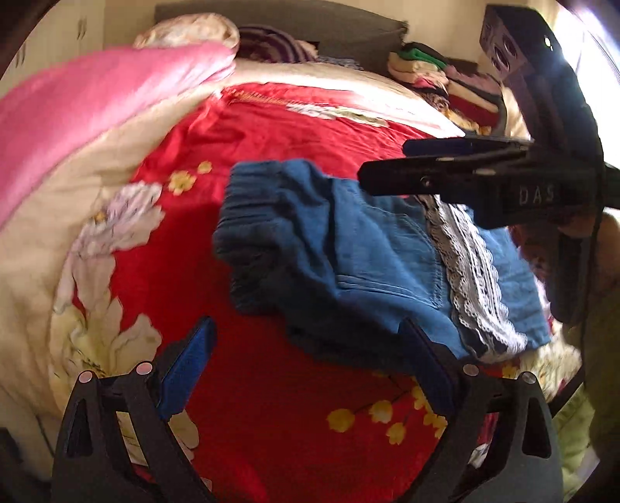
Question: Assess if point (292, 404) is at a larger distance from the camera than point (385, 245). Yes or no?
Answer: no

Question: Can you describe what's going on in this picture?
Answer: A black hand-held gripper is positioned over a bed, with someone's hand and sleeve visible at the right. A folded denim garment lies on the bedding in front of it. Pillows and a pile of folded clothes sit farther back.

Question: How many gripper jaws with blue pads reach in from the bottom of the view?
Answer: There are two jaws with blue pads.

Question: Let me know the depth of the point at (337, 248).
Answer: 5.2 inches

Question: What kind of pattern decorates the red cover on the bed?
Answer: Pale and yellow flowers

Question: Could you estimate how far the red bedspread at (295, 116) is from the camera?
Answer: 13.5 inches

